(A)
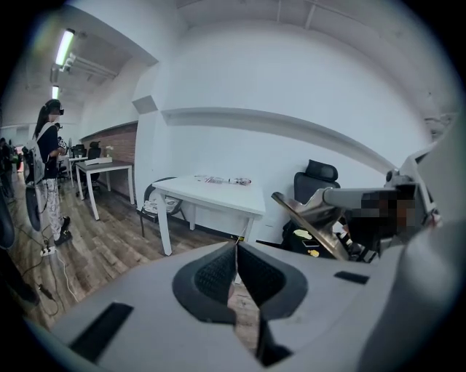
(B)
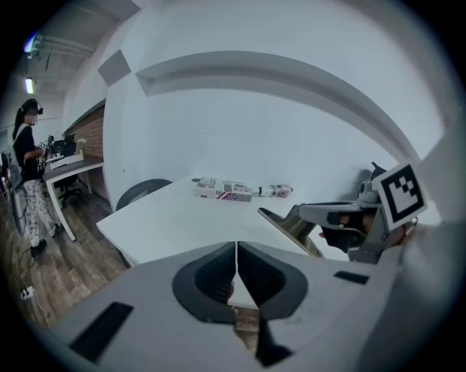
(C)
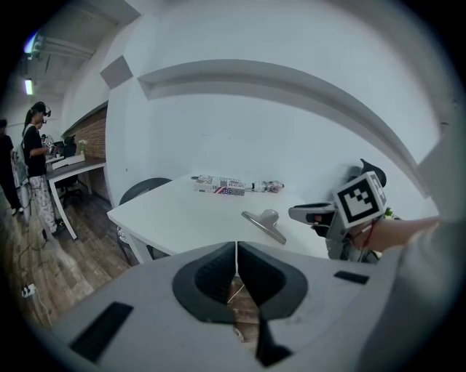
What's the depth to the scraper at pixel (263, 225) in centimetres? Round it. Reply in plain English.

The range from the camera to the scraper at pixel (263, 225) is 34 cm.

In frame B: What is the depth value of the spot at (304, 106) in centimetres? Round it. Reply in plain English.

The depth at the spot at (304, 106) is 48 cm.

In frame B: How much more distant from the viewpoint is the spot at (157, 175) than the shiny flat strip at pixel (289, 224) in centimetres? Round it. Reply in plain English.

The distance from the camera to the spot at (157, 175) exceeds that to the shiny flat strip at pixel (289, 224) by 60 cm.

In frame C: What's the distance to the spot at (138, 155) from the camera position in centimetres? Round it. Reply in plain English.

From the look of it, the spot at (138, 155) is 74 cm from the camera.

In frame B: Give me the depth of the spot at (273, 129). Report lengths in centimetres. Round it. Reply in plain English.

The distance between the lens and the spot at (273, 129) is 56 cm.

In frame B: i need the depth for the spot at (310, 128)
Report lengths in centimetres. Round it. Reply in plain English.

Seen from the camera, the spot at (310, 128) lies at a depth of 52 cm.

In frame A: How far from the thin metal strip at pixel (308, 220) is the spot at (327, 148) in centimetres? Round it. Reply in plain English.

As the crow flies, the spot at (327, 148) to the thin metal strip at pixel (308, 220) is 125 cm.

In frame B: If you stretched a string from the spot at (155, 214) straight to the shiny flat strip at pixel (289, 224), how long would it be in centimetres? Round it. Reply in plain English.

The estimated distance from the shiny flat strip at pixel (289, 224) to the spot at (155, 214) is 38 cm.

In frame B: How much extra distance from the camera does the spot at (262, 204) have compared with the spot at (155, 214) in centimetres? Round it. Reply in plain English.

The depth of the spot at (262, 204) minus the depth of the spot at (155, 214) comes out to 19 cm.

